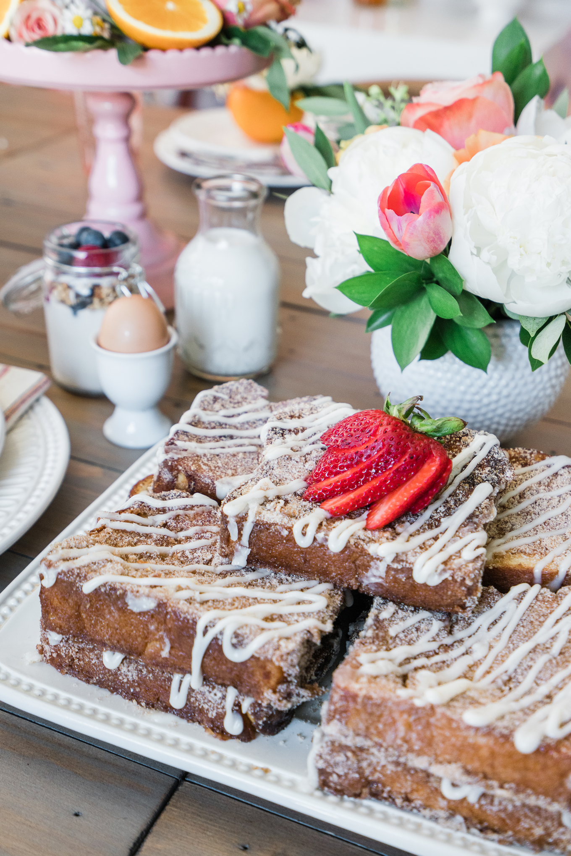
(1) How far away from the viewer does the white plate @ (221, 150) sit (centimetres)? Round it. Don't use digits.
Solution: Ninety-one centimetres
(2) What is the distance between pixel (64, 276) and the glass milk bottle @ (228, 284), measured point to point (centimetres)? Round it. Don't use digits.
Solution: Nine centimetres
(3) what depth is the white egg cup @ (135, 393) at
[centimetres] Round it. Don't use digits.
Solution: Sixty-two centimetres
(4) what's the real distance the sliced strawberry @ (372, 472) to the white plate @ (221, 150)
[centimetres] Round it. Don't use digits.
Solution: Forty-nine centimetres
(5) What's the depth to the glass milk bottle @ (228, 284) (centimetres)? Round it. Don't use digits.
Solution: Sixty-six centimetres
(6) Please identify which of pixel (64, 276) and the sliced strawberry @ (372, 472) is nearest the camera.
Solution: The sliced strawberry @ (372, 472)
(7) How much farther into the scene does pixel (47, 482) lie than pixel (164, 584) (centimetres)? Round it. Don't use digits.
Solution: Nine centimetres
(8) Find the distance between pixel (387, 506) and the camera. [centimetres] Round it. Don't use digits.
Solution: Forty-eight centimetres
